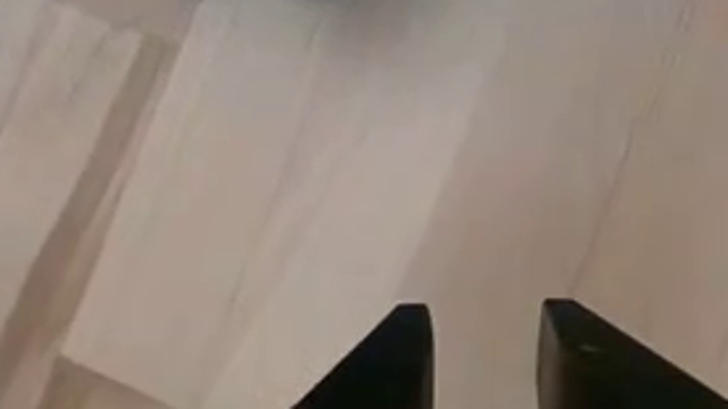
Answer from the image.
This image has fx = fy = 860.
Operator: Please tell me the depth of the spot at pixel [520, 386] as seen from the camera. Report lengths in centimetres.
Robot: 9.1 cm
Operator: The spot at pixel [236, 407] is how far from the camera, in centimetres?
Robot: 27.0 cm
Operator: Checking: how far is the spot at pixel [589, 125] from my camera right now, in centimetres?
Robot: 25.4 cm
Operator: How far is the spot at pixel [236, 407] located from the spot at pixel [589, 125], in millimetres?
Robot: 139 mm
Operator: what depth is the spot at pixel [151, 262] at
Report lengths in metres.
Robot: 0.275 m
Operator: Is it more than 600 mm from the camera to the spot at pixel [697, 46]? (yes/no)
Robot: no
